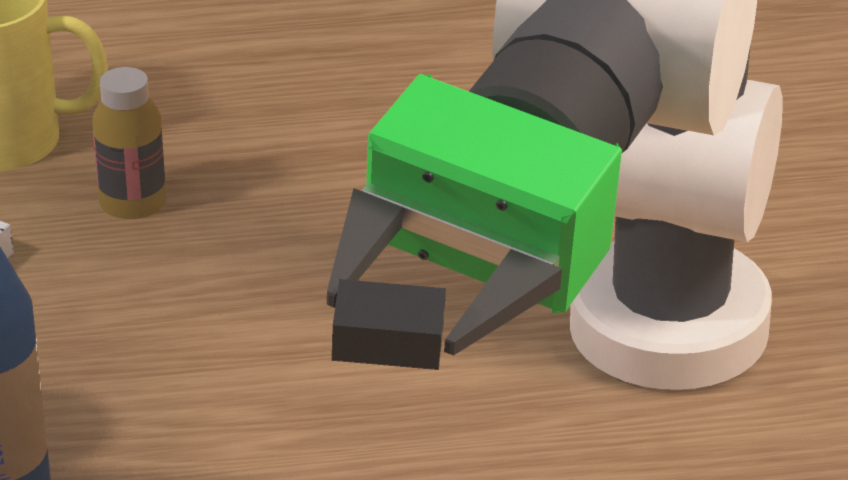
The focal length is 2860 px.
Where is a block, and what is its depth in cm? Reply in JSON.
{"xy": [388, 324], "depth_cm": 113.0}
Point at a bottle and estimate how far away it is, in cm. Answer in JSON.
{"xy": [128, 146], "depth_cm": 180.5}
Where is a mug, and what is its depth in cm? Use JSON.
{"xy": [35, 80], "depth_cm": 185.9}
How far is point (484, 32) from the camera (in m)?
2.02
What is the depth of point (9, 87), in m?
1.85
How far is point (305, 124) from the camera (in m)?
1.93
